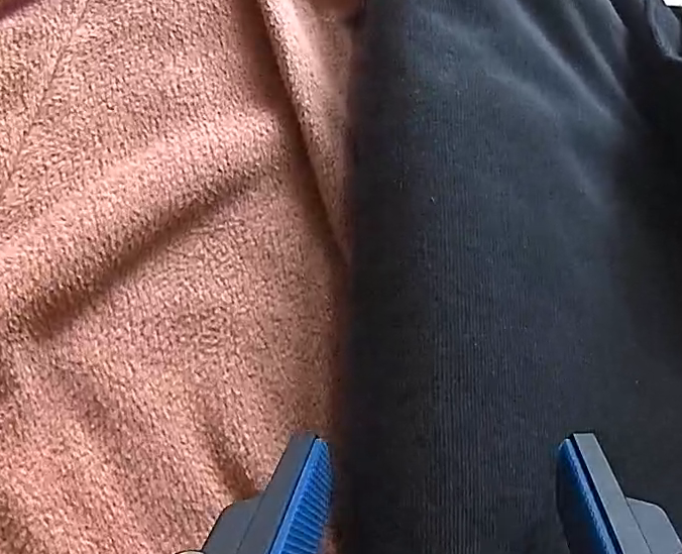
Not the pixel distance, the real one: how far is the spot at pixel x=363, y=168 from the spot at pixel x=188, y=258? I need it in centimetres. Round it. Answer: 5
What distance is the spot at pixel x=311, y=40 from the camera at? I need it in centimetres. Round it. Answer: 17
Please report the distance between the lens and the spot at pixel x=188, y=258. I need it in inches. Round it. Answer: 5
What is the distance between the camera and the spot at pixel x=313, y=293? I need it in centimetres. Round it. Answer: 15
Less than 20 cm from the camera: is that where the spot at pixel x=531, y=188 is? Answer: Yes.
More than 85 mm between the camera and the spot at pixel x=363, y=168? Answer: Yes.
